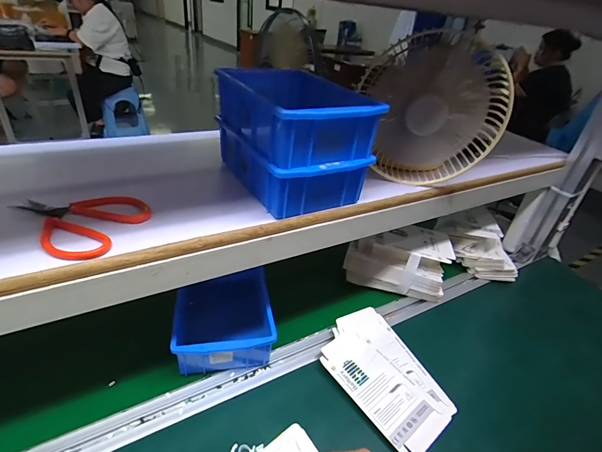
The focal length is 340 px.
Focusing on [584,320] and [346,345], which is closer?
[346,345]

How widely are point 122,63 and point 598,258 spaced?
331.8cm

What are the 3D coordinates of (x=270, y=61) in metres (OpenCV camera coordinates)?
(-0.097, -0.529, 1.107)

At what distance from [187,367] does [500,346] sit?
0.500 meters

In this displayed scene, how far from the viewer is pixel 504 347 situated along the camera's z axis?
57.7 centimetres

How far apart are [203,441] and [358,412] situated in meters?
0.190

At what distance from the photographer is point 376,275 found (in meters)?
0.621

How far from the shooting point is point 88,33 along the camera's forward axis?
2.183 m

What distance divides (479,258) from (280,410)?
48.4cm

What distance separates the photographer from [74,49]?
2.285 metres

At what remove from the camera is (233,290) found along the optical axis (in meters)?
0.578

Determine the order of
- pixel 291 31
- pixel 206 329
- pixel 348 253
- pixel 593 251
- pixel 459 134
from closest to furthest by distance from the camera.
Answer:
pixel 459 134
pixel 206 329
pixel 348 253
pixel 291 31
pixel 593 251

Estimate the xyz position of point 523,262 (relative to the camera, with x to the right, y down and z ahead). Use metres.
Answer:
(0.502, 0.083, 0.777)

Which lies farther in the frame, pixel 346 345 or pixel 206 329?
pixel 206 329

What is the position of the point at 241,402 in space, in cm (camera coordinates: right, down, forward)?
(-7.6, 22.5, 43.9)

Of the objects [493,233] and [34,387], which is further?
[493,233]

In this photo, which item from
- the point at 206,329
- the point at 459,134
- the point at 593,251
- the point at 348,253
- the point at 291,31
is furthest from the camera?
the point at 593,251

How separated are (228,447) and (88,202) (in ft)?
1.019

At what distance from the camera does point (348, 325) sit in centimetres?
54.0

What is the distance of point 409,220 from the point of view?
0.509 metres

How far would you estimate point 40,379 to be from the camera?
1.734 ft

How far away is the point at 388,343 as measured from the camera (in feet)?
1.713

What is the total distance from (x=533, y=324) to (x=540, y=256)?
0.278 m
